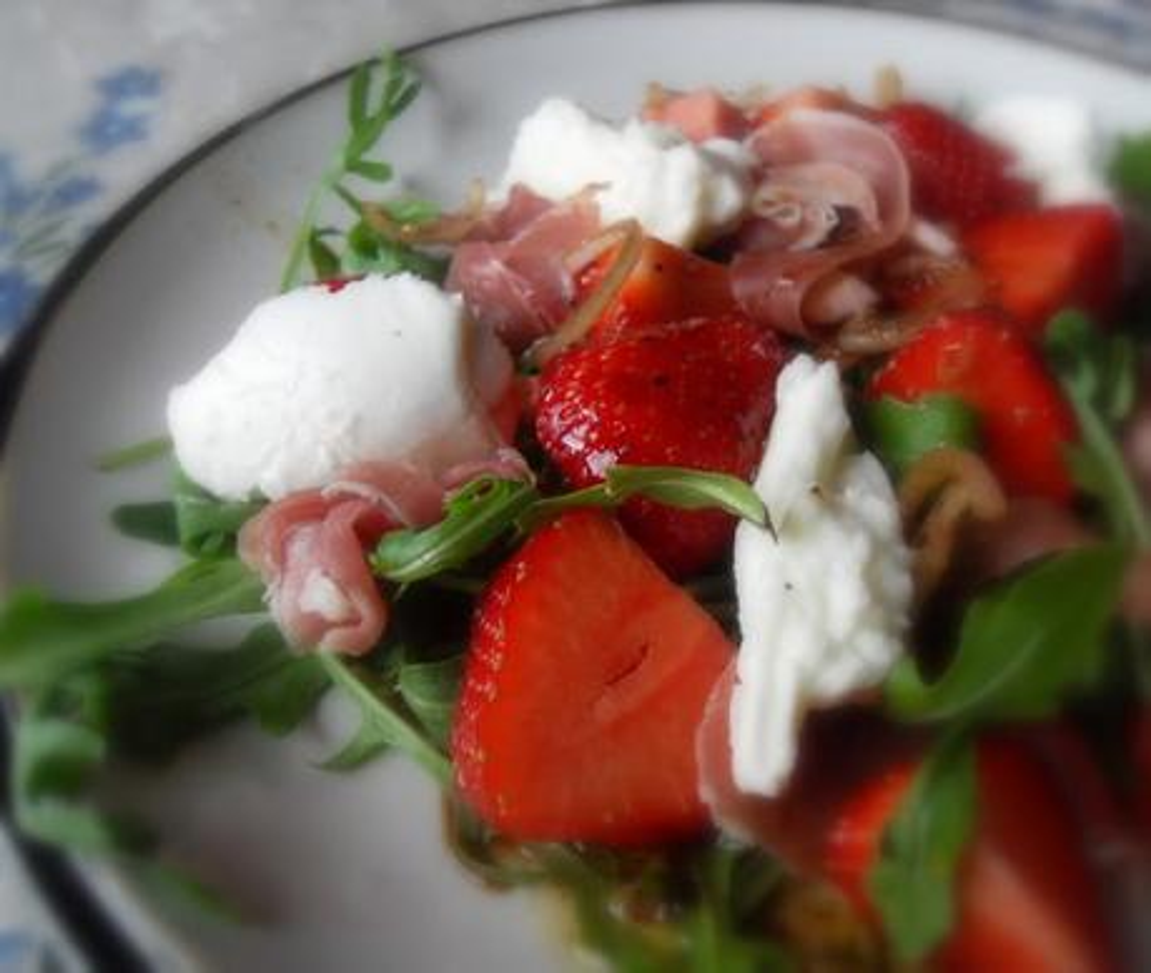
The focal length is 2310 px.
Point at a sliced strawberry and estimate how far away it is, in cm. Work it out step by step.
Position in the image: (585, 693)
Edges: (583, 838), (590, 512)
Span in pixels = √((590 − 583)² + (838 − 512)²) = 326 px
Physical span ≈ 3.8 cm
Depth = focal length × physical span ÷ span in pixels = 2310 × 3.8 ÷ 326 = 26.9 cm
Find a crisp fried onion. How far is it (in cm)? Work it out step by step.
Position in the image: (600, 294)
Edges: (542, 364), (635, 221)
Span in pixels = √((635 − 542)² + (364 − 221)²) = 171 px
Physical span ≈ 2.3 cm
Depth = focal length × physical span ÷ span in pixels = 2310 × 2.3 ÷ 171 = 31.1 cm
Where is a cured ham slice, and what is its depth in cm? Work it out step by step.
Position in the image: (342, 542)
Edges: (269, 608), (512, 450)
Span in pixels = √((512 − 269)² + (608 − 450)²) = 290 px
Physical span ≈ 3.5 cm
Depth = focal length × physical span ÷ span in pixels = 2310 × 3.5 ÷ 290 = 27.9 cm
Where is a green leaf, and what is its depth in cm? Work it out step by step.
Position in the image: (658, 490)
Edges: (525, 512), (758, 495)
Span in pixels = √((758 − 525)² + (512 − 495)²) = 234 px
Physical span ≈ 2.8 cm
Depth = focal length × physical span ÷ span in pixels = 2310 × 2.8 ÷ 234 = 27.6 cm
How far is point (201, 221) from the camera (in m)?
0.336
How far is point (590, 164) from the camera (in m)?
0.325
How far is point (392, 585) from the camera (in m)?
0.285
